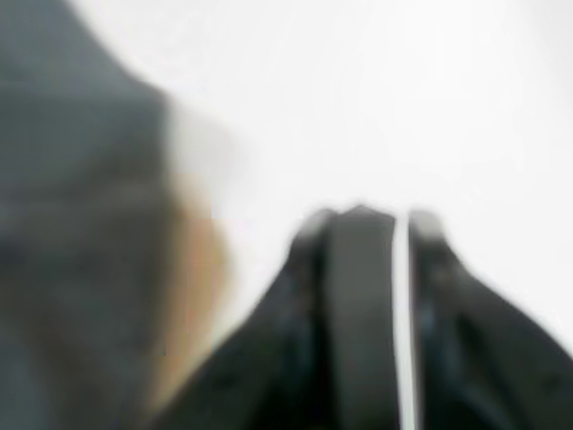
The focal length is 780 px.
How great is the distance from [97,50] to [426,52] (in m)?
0.066

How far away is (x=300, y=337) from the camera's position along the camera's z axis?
0.308 ft

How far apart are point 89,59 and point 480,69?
0.079 metres

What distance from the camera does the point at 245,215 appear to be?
15.9 centimetres

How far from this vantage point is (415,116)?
0.166 metres

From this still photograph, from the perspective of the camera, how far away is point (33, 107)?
15.2 cm

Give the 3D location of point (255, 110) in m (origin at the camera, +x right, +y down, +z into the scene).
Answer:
(-0.006, -0.020, 0.164)

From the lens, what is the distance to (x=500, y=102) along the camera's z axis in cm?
16.8

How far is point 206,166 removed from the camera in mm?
161

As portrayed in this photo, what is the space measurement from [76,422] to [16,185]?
0.044 m

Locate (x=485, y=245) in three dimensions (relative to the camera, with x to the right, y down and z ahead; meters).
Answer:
(0.042, 0.006, 0.161)

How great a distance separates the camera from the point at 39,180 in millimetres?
153

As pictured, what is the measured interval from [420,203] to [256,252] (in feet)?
0.115

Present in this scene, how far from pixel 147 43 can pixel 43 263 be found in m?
0.048

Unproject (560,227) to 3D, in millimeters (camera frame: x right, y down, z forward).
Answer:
(59, 3, 162)

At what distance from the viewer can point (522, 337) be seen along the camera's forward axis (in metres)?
0.087

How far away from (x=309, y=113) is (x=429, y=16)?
34 mm

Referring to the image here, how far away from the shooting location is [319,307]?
0.320 feet
